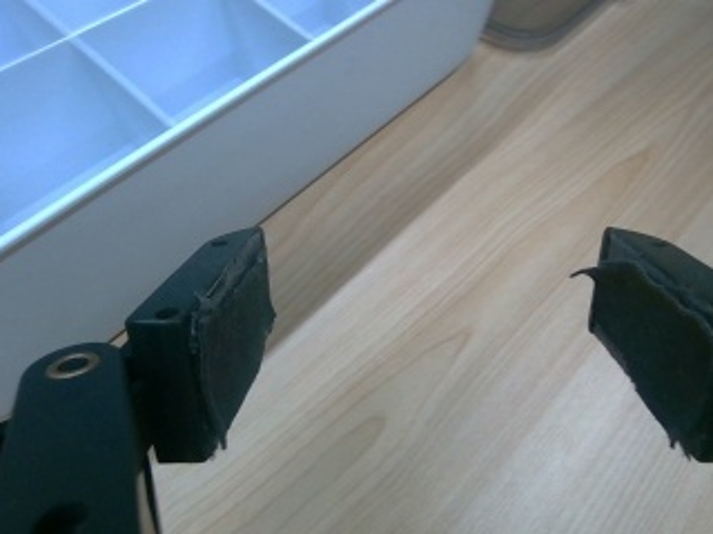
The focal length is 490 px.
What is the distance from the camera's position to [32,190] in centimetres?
20.2

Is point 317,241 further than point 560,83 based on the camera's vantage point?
No

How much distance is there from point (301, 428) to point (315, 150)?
10.7 centimetres

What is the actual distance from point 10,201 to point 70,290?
0.272ft

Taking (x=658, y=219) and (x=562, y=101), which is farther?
(x=562, y=101)

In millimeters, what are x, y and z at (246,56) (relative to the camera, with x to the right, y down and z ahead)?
(-49, -95, 222)

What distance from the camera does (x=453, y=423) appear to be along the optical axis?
177mm

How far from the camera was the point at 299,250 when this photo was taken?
0.676 feet

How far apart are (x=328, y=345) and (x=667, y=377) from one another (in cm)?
13.0

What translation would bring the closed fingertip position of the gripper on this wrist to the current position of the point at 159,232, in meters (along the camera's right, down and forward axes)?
(-0.075, -0.006, 0.050)

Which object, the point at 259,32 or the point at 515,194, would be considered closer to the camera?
the point at 259,32

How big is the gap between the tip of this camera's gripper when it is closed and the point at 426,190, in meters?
0.121

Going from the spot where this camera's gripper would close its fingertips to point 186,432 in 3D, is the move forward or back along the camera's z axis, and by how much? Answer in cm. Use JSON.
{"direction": "back", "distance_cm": 3.1}

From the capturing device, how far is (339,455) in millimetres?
171

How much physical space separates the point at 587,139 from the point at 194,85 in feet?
0.638

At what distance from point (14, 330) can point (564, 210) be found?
0.212 meters

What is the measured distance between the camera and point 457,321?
195mm

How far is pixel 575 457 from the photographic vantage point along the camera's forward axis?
0.173m

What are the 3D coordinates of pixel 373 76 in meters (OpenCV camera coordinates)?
(0.007, -0.074, 0.187)

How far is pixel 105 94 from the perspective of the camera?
18.9 cm

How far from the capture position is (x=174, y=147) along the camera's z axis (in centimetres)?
13.3

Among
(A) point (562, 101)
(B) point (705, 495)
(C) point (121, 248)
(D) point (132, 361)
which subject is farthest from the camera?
(A) point (562, 101)

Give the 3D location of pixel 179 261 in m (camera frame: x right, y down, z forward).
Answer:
(-0.063, -0.002, 0.180)

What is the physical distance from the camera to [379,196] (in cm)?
21.9

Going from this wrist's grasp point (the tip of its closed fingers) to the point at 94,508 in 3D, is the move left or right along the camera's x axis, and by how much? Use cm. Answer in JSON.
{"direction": "left", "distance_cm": 4.0}

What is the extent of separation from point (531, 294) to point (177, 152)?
146 mm

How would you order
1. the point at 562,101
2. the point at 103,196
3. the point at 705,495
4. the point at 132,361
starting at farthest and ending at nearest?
the point at 562,101, the point at 705,495, the point at 103,196, the point at 132,361
